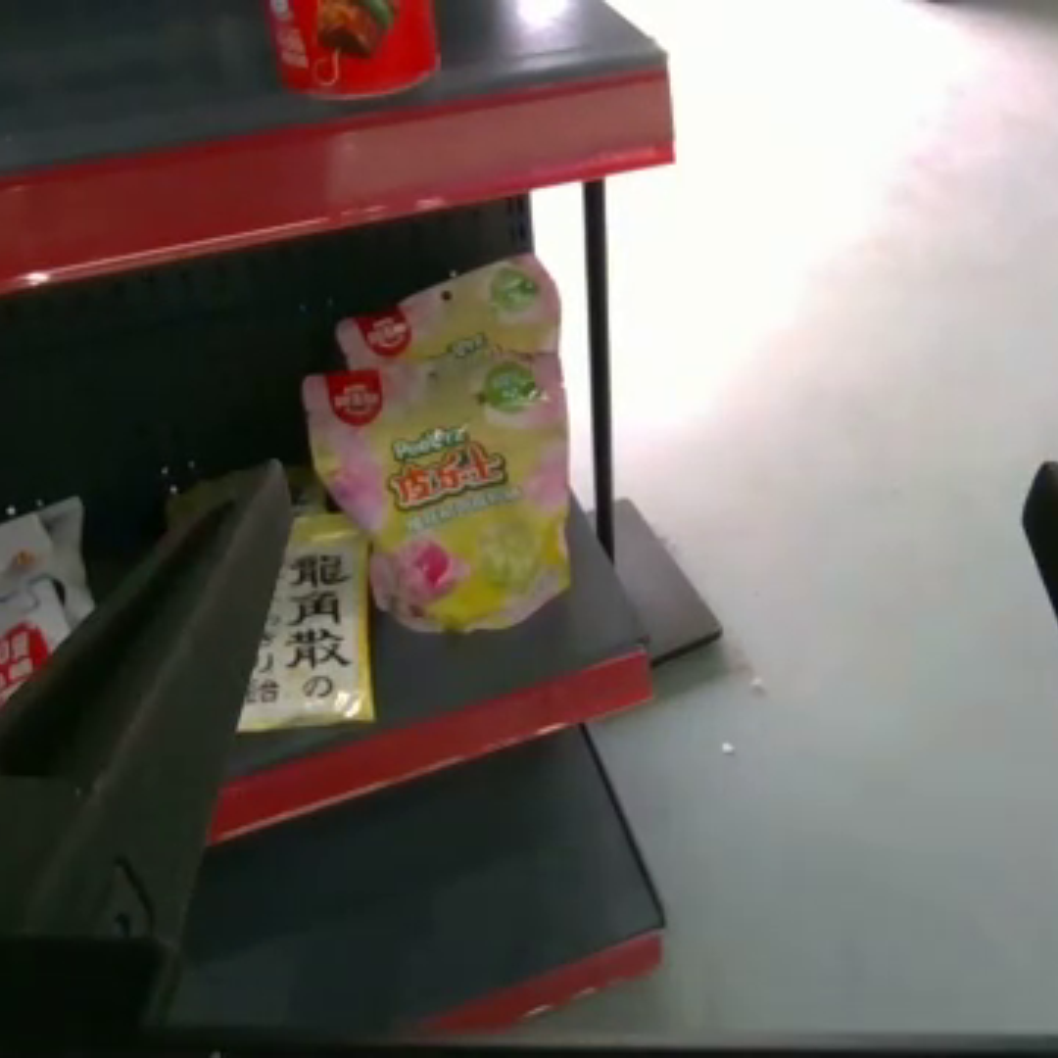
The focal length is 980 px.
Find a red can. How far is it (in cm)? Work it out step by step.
Position in the image: (362, 57)
Edges: (277, 48), (436, 48)
Size in pixels = 436 - 277 = 159 px
Actual size ≈ 6.1 cm
Depth = focal length · actual size / size in pixels = 980 · 6.1 / 159 = 37.6 cm
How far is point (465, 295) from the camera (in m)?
0.694
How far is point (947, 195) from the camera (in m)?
2.208
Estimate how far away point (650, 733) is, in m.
1.265
